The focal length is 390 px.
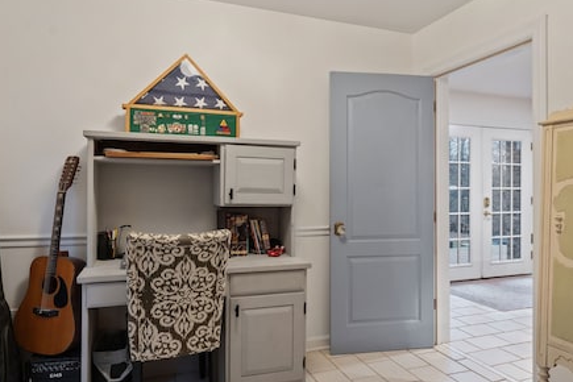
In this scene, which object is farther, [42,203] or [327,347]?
[327,347]

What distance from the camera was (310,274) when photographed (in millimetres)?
2960

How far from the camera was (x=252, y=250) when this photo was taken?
2612 mm

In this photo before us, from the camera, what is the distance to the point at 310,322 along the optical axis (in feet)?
9.72

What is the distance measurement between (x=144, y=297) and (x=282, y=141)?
1.19 metres

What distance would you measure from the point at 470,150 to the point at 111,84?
4.52 m

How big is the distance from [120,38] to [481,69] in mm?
3511

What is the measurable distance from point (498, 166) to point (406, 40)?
3.01 meters

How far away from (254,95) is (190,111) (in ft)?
1.99

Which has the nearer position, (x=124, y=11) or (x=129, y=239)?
(x=129, y=239)

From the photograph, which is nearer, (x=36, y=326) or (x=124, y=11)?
(x=36, y=326)

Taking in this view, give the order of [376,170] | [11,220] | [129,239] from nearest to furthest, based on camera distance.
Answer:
1. [129,239]
2. [11,220]
3. [376,170]

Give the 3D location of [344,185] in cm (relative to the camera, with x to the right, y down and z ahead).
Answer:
(43, -5, 290)

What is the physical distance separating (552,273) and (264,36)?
7.57 ft

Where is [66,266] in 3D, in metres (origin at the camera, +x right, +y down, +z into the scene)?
(-1.24, 0.43, 2.18)

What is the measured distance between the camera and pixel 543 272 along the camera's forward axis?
1.87 meters

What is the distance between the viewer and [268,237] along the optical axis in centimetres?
264

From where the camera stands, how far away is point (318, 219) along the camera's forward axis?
2997 mm

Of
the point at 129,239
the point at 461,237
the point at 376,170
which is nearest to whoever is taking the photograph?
the point at 129,239

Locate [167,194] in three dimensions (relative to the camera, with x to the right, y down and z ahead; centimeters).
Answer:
(-80, 2, 260)

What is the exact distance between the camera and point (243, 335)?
2175mm

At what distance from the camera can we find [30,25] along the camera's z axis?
2.35 m

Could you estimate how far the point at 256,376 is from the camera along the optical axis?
7.26ft
